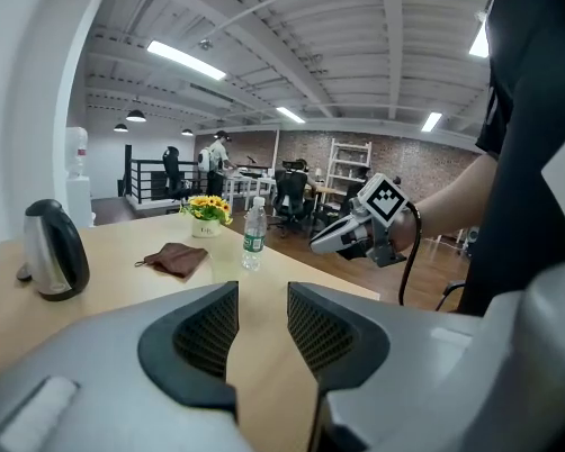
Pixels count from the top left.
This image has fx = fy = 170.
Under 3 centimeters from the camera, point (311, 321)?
no

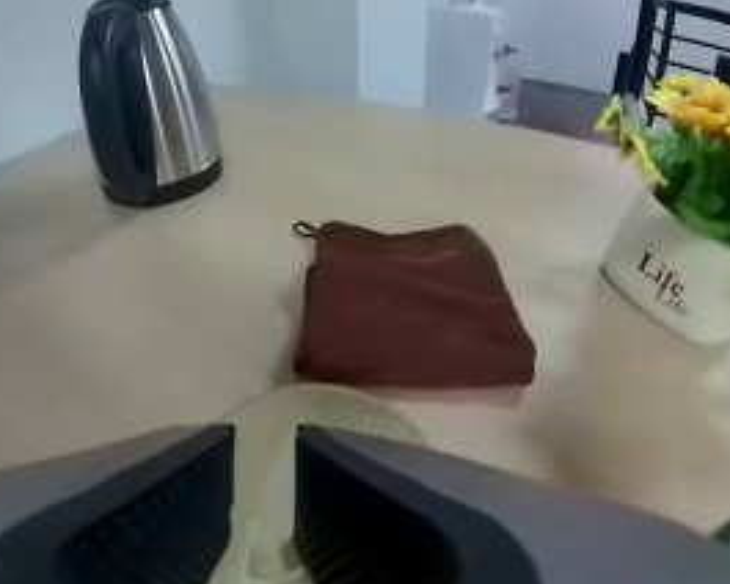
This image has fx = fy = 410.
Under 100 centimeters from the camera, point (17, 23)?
yes

